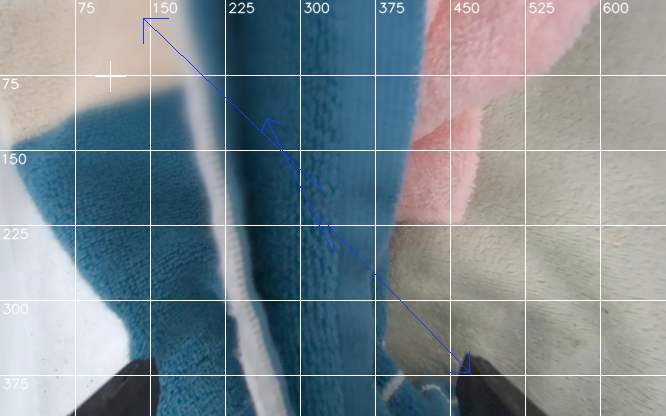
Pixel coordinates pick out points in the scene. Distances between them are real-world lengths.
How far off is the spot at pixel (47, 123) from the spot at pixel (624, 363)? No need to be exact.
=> 23 centimetres
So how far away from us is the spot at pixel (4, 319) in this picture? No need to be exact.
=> 23 centimetres
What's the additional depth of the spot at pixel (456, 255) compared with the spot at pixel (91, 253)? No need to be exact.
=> 5 centimetres
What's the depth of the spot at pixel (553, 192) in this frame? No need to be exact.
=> 13 centimetres
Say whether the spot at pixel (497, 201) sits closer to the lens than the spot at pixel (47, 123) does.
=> nope
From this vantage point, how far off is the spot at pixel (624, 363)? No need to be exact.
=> 14 centimetres
